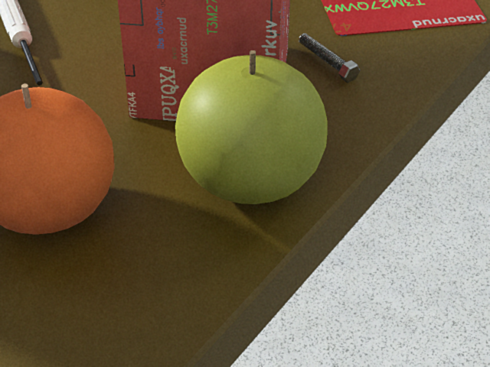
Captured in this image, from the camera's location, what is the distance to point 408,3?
522 millimetres

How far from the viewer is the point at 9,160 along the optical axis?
1.145 ft

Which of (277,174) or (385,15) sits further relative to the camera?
(385,15)

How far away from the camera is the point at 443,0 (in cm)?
52.4

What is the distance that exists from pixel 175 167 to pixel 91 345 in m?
0.103

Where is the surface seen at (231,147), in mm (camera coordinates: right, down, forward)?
(-5, -14, 363)

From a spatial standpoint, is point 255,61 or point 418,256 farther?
point 418,256

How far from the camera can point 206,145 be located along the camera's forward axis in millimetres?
367

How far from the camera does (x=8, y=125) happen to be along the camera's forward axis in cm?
35.4

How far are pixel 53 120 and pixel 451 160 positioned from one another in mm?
1349

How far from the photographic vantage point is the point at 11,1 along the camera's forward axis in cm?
50.1

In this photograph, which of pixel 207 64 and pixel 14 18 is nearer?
pixel 207 64

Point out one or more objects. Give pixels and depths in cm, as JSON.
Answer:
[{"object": "bolt", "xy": [331, 59], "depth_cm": 47.1}]

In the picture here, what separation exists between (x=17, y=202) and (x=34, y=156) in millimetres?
20

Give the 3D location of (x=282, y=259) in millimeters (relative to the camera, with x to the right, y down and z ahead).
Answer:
(15, 31, 378)

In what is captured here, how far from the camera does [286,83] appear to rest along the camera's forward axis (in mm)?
371

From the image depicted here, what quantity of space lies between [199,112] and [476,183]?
1.290 metres

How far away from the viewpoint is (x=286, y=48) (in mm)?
475
